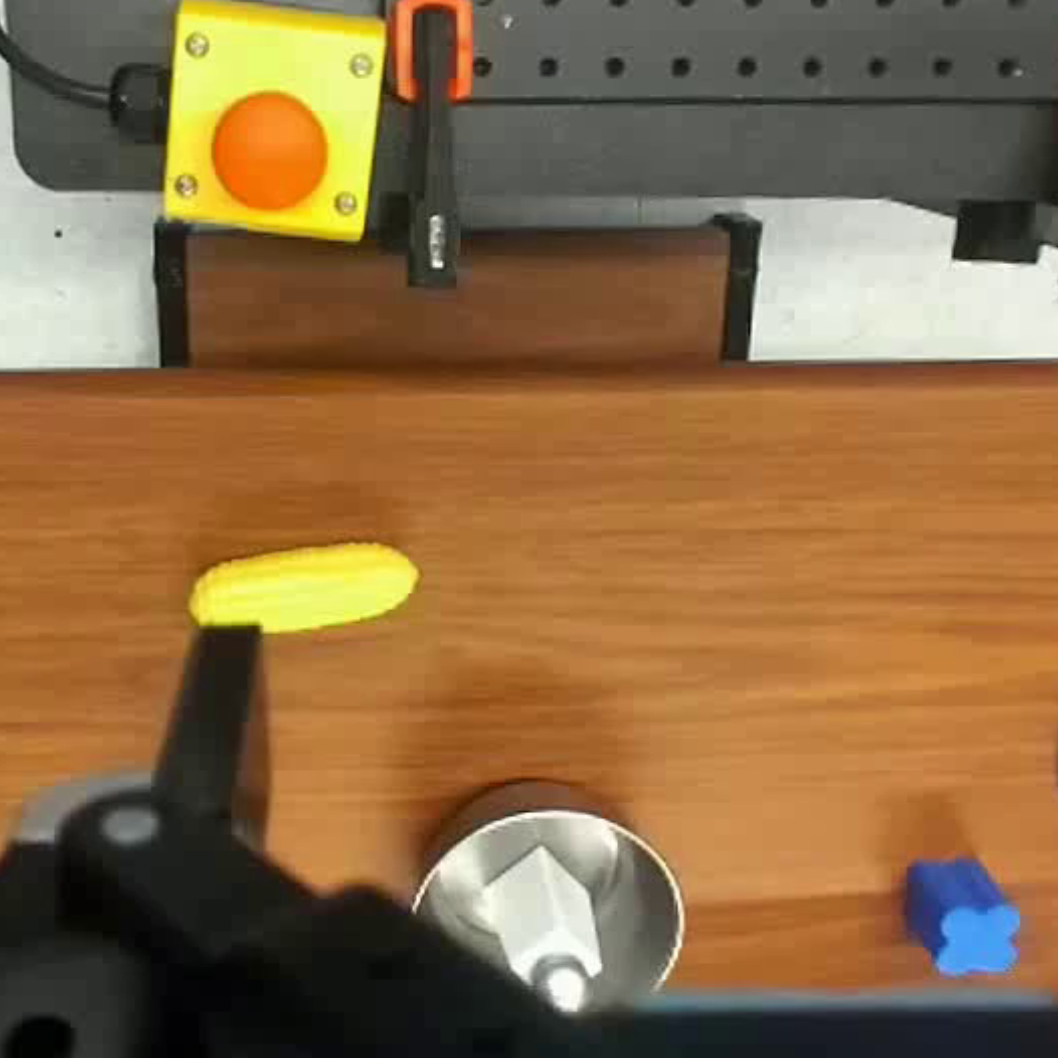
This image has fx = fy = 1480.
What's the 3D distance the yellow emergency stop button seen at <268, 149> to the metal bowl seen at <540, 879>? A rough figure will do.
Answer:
approximately 343 mm
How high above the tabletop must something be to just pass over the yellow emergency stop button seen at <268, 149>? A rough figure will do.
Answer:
approximately 55 mm
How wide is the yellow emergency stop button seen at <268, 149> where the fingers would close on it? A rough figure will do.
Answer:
approximately 40 mm
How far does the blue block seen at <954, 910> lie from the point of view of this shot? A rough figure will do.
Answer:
approximately 669 mm
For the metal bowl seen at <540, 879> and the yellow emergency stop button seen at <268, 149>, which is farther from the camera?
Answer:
the metal bowl
